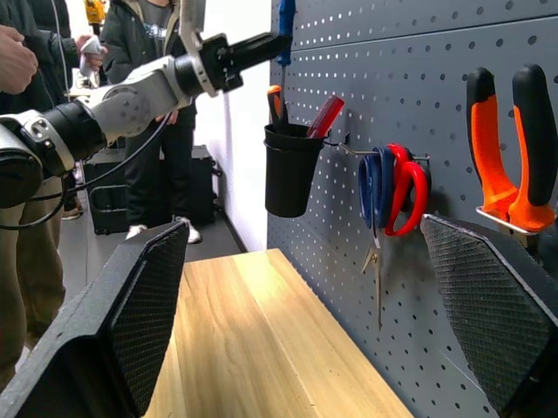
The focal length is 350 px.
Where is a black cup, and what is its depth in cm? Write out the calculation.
Location: (293, 183)
Endpoints: (267, 171), (314, 171)
Size in the image = 314 − 267 = 47 px
Physical size ≈ 6.1 cm
Depth = focal length × physical size / size in the image = 350 × 6.1 / 47 = 45.4 cm
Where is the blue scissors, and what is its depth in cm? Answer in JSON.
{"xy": [377, 173], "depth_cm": 32.6}
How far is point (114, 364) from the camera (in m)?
0.06
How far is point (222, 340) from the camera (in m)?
0.49
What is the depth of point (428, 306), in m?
0.35
